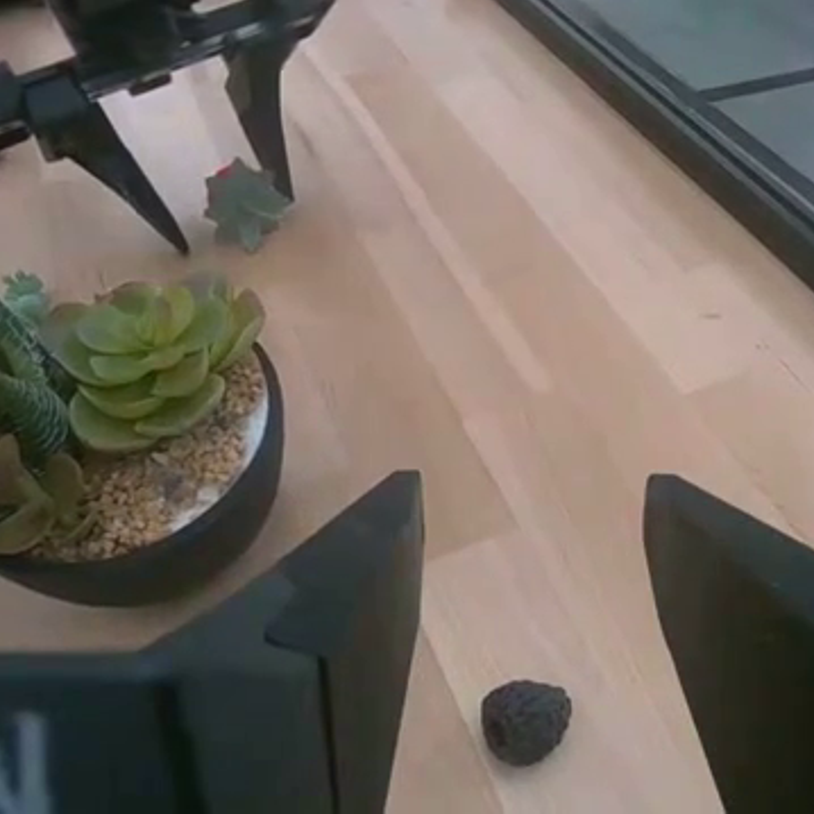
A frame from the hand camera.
width (the small dark berry @ (527,722)) (meters) ... 0.025
the small dark berry @ (527,722) distance to camera (meters) ... 0.212
